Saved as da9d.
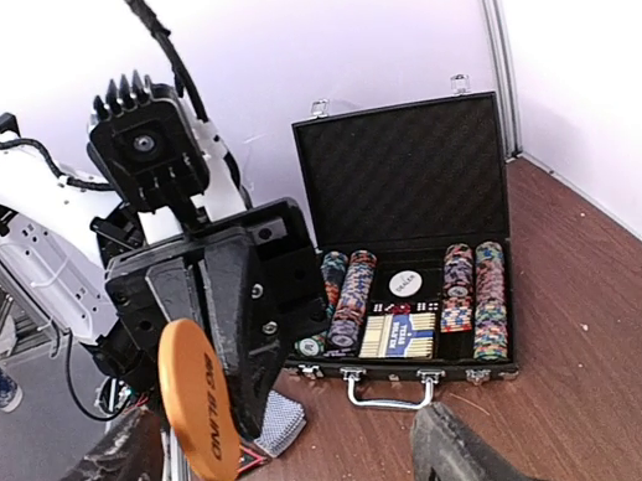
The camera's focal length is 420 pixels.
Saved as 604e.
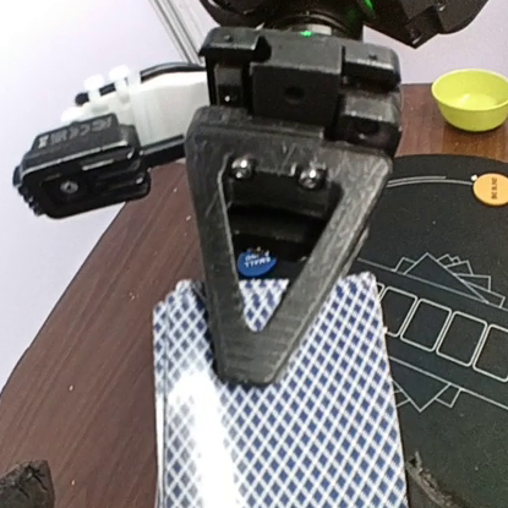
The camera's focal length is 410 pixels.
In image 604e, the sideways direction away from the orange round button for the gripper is left.
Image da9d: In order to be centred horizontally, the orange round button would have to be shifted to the right.
